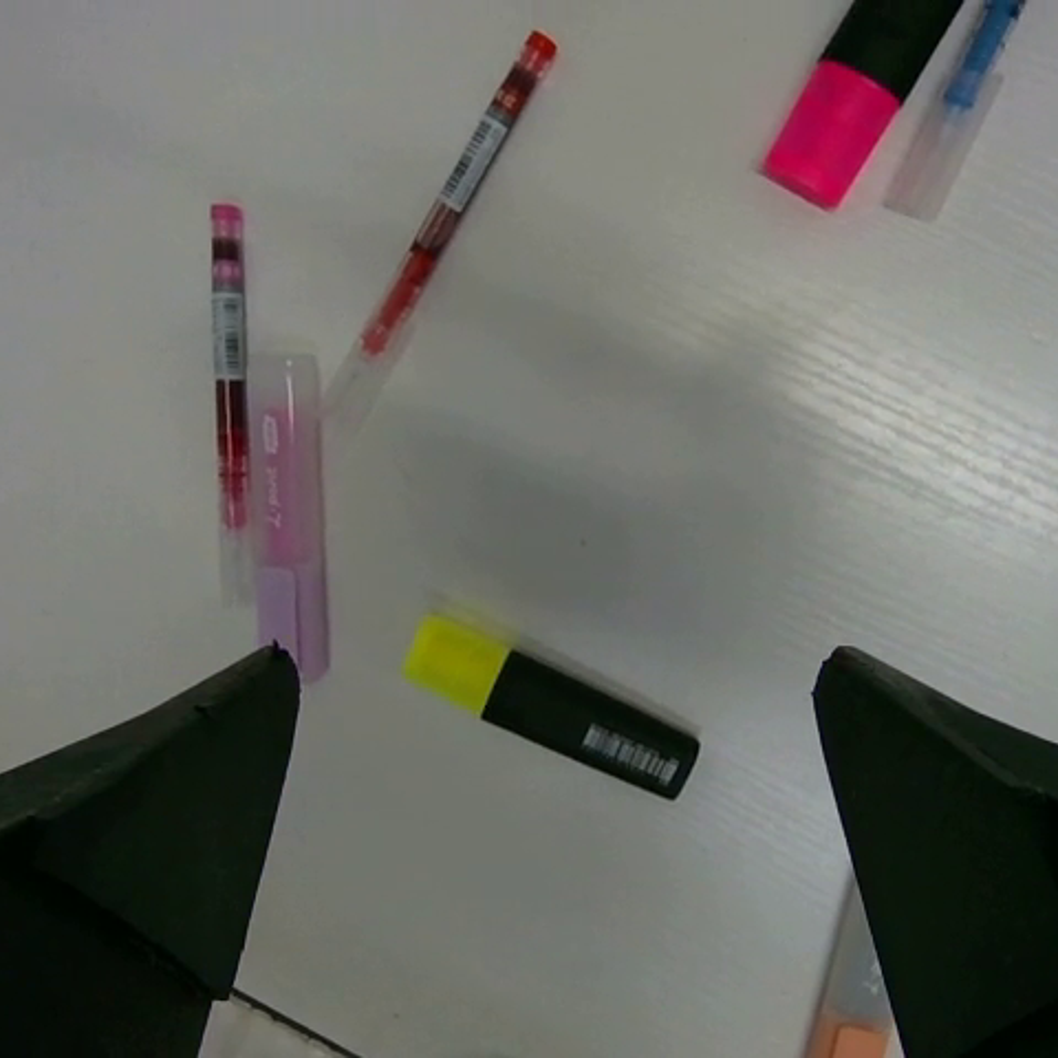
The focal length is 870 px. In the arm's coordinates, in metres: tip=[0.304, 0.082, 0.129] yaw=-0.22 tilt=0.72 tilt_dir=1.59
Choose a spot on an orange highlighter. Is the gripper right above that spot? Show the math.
Orange highlighter: pixel (856, 1015)
Spot straight below the gripper: (648, 534)
Offset right in the image ≈ 0.075 m
Offset up in the image ≈ -0.166 m
Image right, in the arm's axes = (cos(yaw), sin(yaw)) = (cos(-0.22), sin(-0.22)) = (0.976, -0.218)
Image up, in the arm's axes = (-sin(yaw), cos(yaw)) = (0.218, 0.976)
Move = offset right · image right + offset up · image up = 0.075 · (0.976, -0.218) + (-0.166) · (0.218, 0.976) = (0.037, -0.178) m
New position = tip + move = (0.304, 0.082) + (0.037, -0.178) = (0.341, -0.096) m
Length of the move = √(0.037² + (-0.178)²) = 0.182 m
Lined up (within 0.02 m)? 0.182 ≥ 0.02, so no
